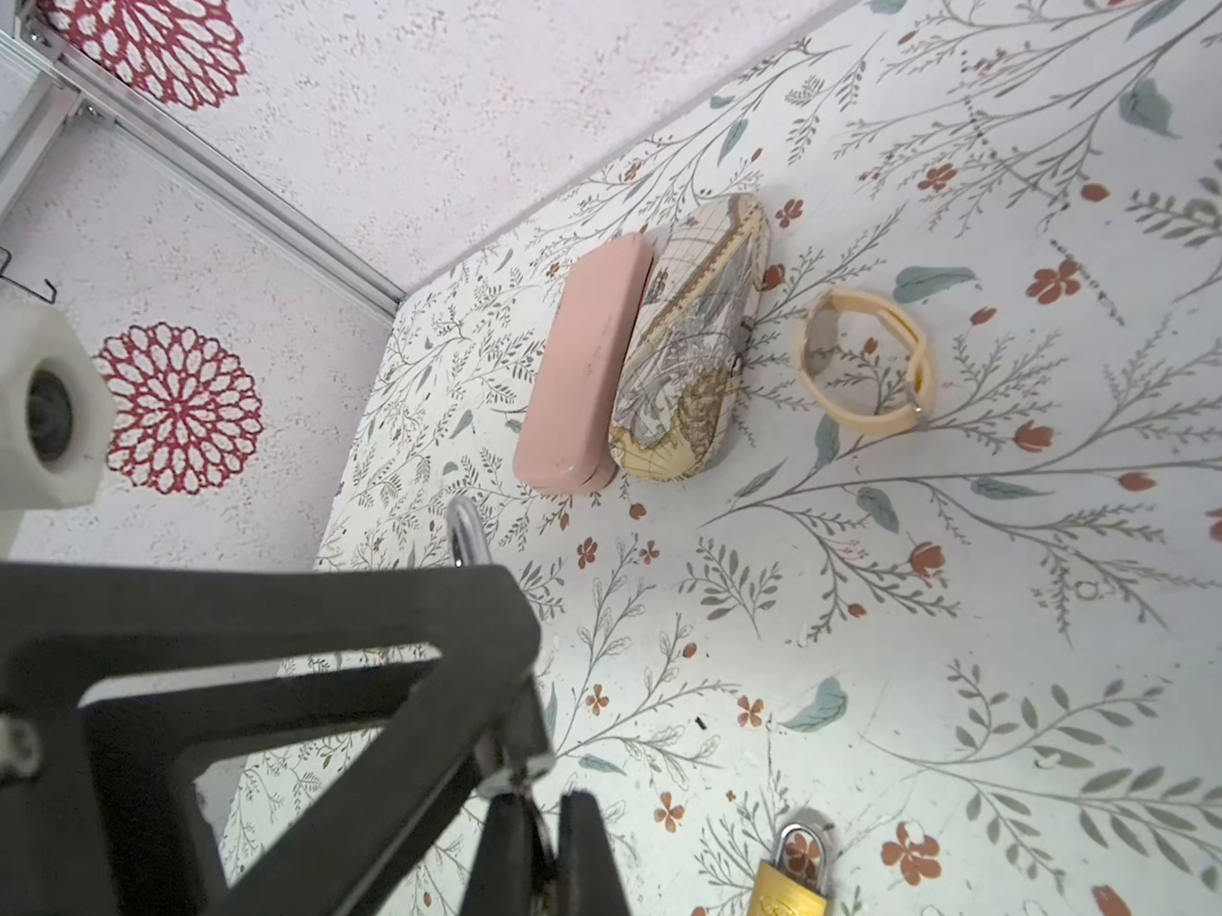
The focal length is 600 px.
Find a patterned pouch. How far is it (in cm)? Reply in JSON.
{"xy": [702, 290], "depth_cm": 31.4}
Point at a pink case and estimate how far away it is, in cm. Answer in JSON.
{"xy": [565, 462], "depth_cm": 34.9}
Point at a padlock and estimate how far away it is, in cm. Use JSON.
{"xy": [785, 911], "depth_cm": 20.4}
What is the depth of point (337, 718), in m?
0.116
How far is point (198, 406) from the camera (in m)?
0.649
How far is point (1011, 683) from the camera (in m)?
0.193
